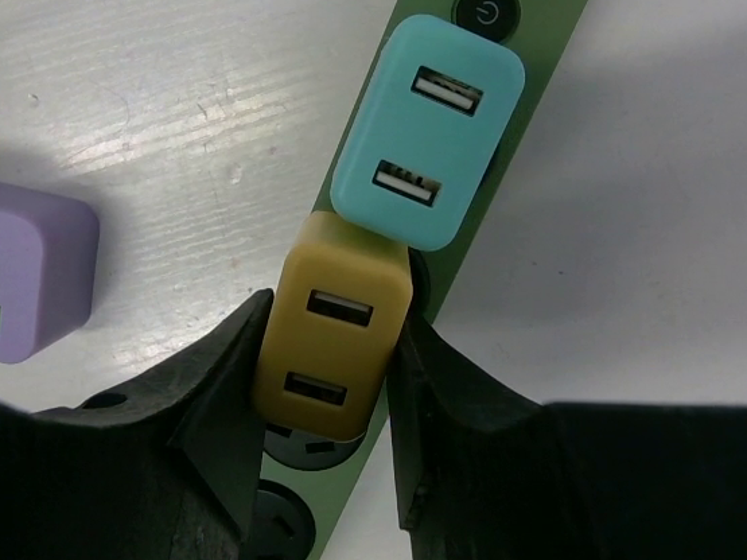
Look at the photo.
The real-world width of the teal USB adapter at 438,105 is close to 27 millimeters.
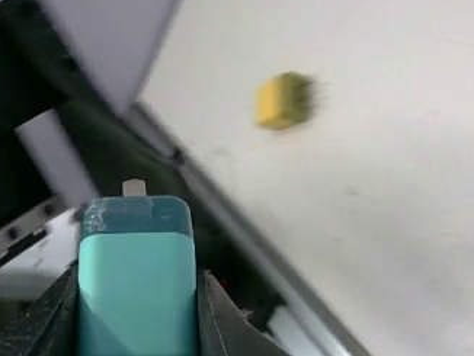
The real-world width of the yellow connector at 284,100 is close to 49 millimeters.
